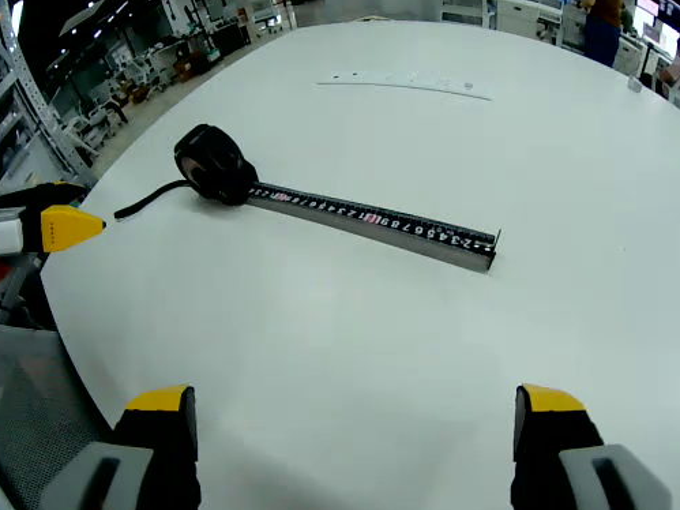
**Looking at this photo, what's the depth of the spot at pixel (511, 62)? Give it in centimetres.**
around 43.8 centimetres

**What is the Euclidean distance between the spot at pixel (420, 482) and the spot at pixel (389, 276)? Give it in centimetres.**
around 15.2 centimetres

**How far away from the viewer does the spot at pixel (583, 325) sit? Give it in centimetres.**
around 15.9 centimetres

